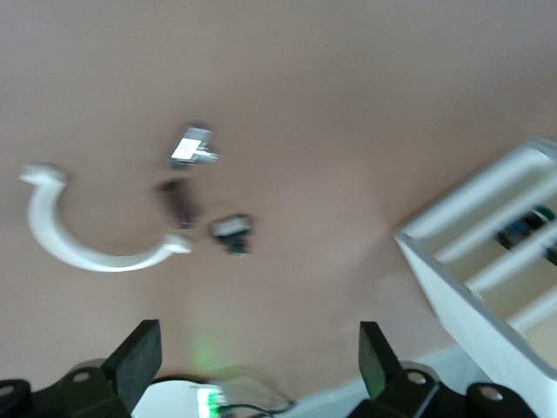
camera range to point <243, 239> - 19.2 in
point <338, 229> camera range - 21.6 in
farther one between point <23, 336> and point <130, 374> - point <23, 336>
